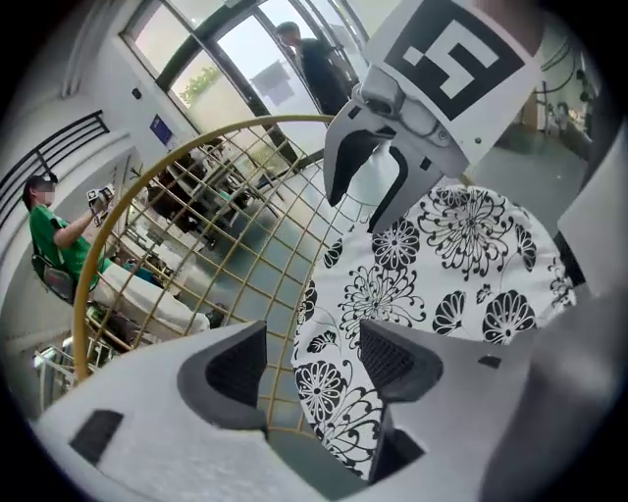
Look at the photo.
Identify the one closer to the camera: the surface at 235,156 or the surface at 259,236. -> The surface at 235,156
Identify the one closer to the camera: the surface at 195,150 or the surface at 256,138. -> The surface at 195,150
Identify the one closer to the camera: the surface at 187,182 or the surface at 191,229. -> The surface at 187,182
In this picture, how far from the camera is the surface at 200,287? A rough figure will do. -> ~1.6 m
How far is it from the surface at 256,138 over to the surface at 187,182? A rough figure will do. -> ~1.1 m
